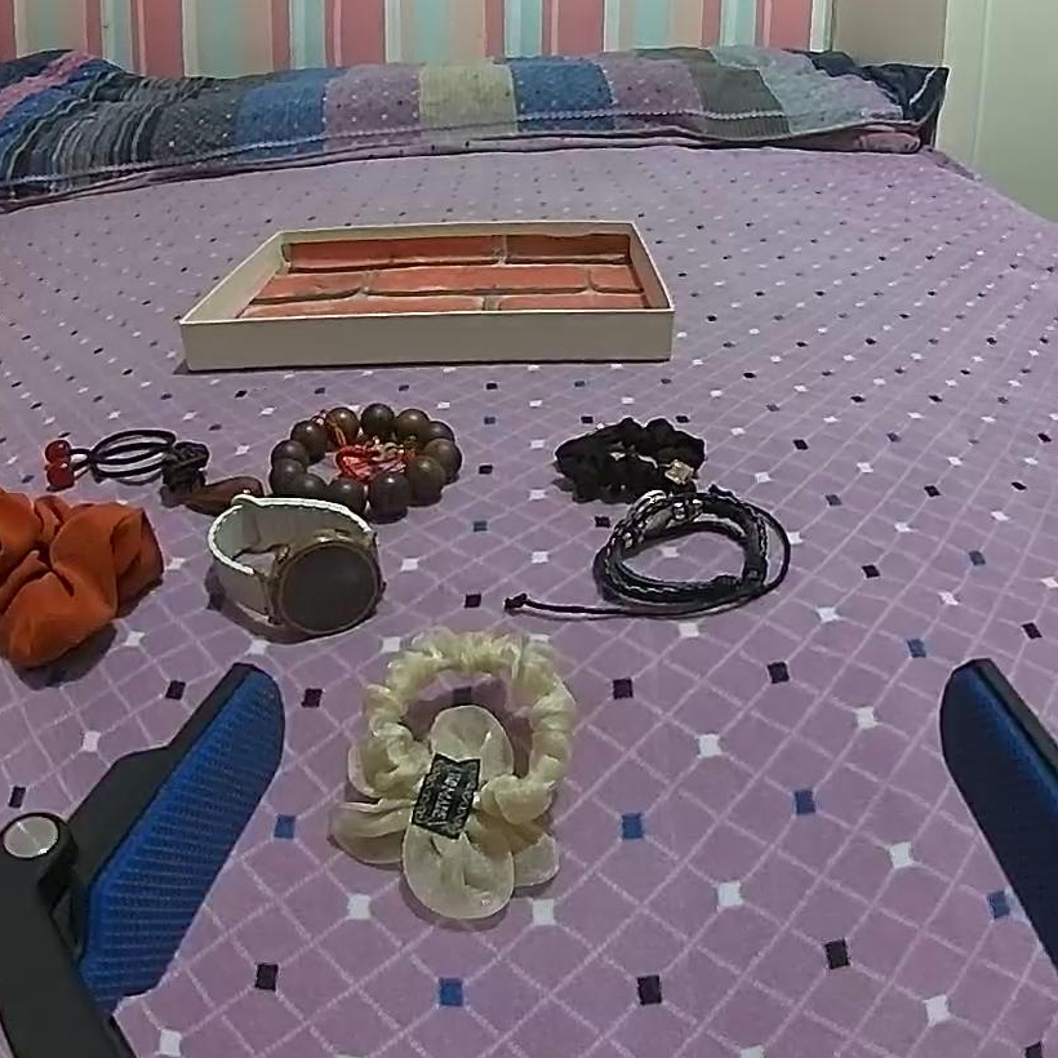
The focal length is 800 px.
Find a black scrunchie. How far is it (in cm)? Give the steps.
Position in the image: (622, 461)
Opposite edges: (560, 472), (703, 445)
Apparent span = sqrt((703 - 560)^2 + (472 - 445)^2) = 146 px
Actual span ≈ 7.0 cm
Depth = focal length * actual span / apparent span = 800 * 7.0 / 146 = 38.4 cm
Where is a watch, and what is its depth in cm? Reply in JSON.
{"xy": [299, 565], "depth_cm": 27.4}
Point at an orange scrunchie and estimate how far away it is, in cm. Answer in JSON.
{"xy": [57, 572], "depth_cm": 25.1}
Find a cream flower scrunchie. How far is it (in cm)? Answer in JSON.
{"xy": [450, 810], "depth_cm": 20.9}
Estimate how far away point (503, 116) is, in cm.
126.0
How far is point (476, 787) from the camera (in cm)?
21.7
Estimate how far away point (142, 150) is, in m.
1.175
